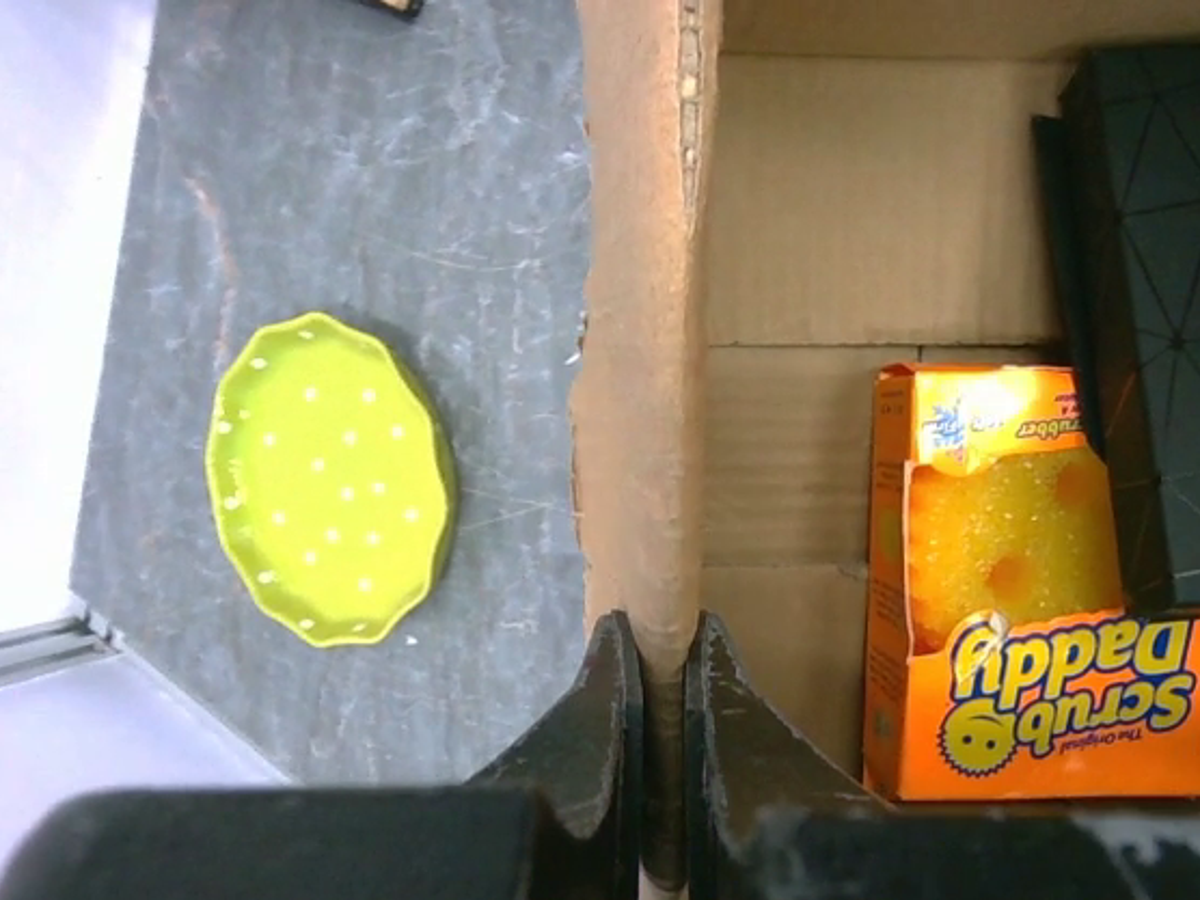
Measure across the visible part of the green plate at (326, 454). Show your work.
True size ≈ 19.4 cm
Edge pixels: (313, 313), (343, 642)
Apparent size = √((343 - 313)² + (642 - 313)²) = 330 px
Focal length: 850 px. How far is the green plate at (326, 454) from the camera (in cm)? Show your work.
Depth = focal length · true size / apparent size = 850 · 19.4 / 330 = 50.0 cm
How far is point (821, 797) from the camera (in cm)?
7.4
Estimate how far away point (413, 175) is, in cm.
46.2
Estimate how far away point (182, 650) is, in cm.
61.6
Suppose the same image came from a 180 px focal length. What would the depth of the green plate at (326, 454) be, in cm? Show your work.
Depth = focal length · true size / apparent size = 180 · 19.4 / 330 = 10.6 cm
